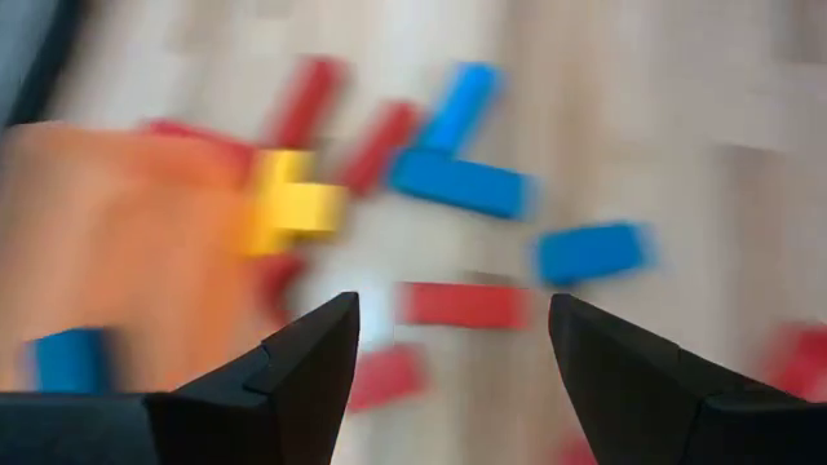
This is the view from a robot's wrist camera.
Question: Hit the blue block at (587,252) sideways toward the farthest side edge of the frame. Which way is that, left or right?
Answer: Left

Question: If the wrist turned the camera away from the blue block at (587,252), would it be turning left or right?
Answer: Left

